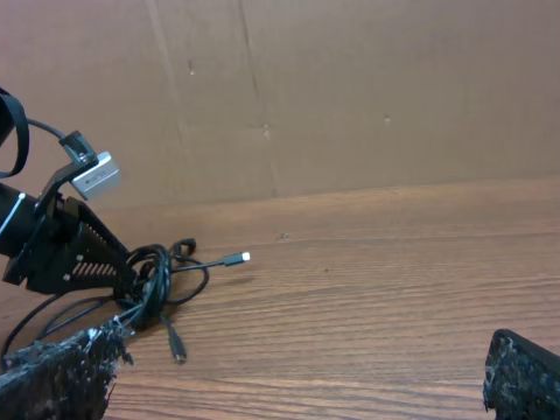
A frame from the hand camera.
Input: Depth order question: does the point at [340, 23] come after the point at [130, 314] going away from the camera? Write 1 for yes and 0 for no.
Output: 1
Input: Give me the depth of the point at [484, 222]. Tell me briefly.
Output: 466 mm, roughly.
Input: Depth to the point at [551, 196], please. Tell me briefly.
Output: The depth is 491 mm.
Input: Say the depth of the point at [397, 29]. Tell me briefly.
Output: It's roughly 518 mm from the lens.
